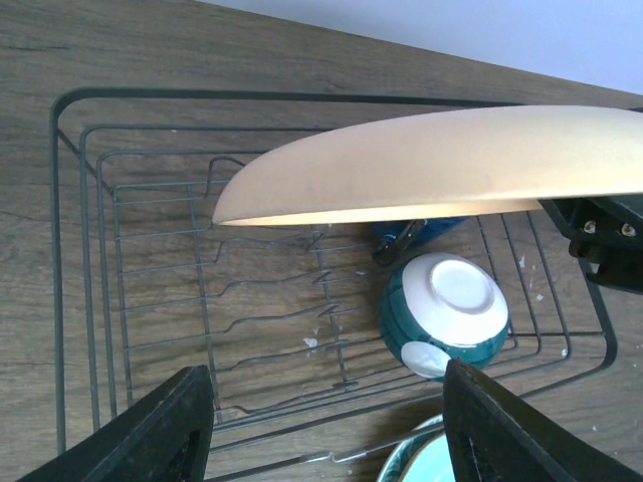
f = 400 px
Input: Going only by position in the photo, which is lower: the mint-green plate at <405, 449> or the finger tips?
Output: The mint-green plate at <405, 449>
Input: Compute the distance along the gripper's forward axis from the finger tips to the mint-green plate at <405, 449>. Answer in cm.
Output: Roughly 16 centimeters
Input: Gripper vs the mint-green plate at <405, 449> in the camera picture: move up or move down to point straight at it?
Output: Down
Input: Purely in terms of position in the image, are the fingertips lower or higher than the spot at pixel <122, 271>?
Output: Lower
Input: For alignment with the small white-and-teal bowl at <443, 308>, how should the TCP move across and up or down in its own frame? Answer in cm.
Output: Right: 9 centimeters, then down: 10 centimeters
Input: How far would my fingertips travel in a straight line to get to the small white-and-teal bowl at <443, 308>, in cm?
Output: Roughly 23 centimeters
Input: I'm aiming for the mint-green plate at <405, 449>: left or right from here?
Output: Right
